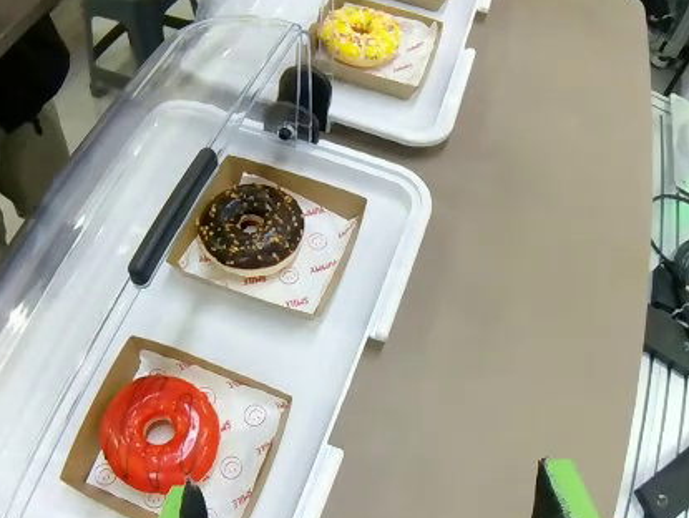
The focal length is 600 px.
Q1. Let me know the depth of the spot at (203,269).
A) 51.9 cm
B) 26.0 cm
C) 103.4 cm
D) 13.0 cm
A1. A

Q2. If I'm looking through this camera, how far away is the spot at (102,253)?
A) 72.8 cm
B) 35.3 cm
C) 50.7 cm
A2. C

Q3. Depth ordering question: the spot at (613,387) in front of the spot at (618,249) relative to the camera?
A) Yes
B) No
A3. A

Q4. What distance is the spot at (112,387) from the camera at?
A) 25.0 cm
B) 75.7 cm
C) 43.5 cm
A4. C

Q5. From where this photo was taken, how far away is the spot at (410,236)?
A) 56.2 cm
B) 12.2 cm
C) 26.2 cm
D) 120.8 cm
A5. A

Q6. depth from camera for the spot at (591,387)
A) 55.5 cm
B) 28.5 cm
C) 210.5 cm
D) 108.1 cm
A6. A

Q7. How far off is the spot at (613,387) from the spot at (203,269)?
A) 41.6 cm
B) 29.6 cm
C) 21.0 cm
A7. A

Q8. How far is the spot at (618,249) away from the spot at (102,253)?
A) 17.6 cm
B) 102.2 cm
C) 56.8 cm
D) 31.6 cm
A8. C

